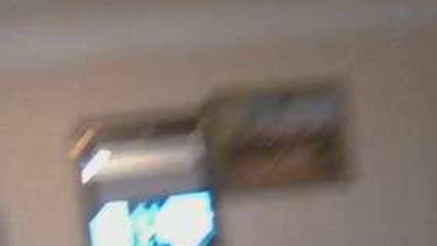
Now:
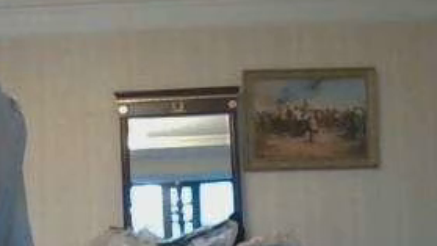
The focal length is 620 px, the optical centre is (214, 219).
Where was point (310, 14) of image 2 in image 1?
[275, 27]
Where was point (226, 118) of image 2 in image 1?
[195, 137]
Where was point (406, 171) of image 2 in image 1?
[382, 185]
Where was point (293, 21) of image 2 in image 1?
[257, 34]
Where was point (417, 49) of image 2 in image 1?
[385, 58]
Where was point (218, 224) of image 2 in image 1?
out of view
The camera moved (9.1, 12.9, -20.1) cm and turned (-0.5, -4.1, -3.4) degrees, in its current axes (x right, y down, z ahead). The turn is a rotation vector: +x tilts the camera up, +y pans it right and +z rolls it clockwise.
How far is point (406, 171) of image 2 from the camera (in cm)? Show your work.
Match in image 1: (382, 185)
Lens distortion: small
With the camera's turn undone = (382, 185) rotated by (0.5, 4.1, 3.4) degrees = (433, 190)
Parallax in x = 433 − 406 = 27 px
Pixels from centre = 433 − 214 = 219 px
Depth = (focal length × move right − pixels from centre × move ahead) / parallax = (620 × 9.1 − 219 × (-20.1)) / 27 = (5642 − (-4401.9)) / 27 = 10043.9 / 27 = 372.0 cm
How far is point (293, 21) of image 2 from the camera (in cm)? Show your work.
Match in image 1: (257, 34)
Lens distortion: small
With the camera's turn undone = (257, 34) rotated by (0.5, 4.1, 3.4) degrees = (313, 31)
Parallax in x = 313 − 293 = 20 px
Pixels from centre = 313 − 214 = 99 px
Depth = (focal length × move right − pixels from centre × move ahead) / parallax = (620 × 9.1 − 99 × (-20.1)) / 20 = (5642 − (-1989.9)) / 20 = 7631.9 / 20 = 381.6 cm
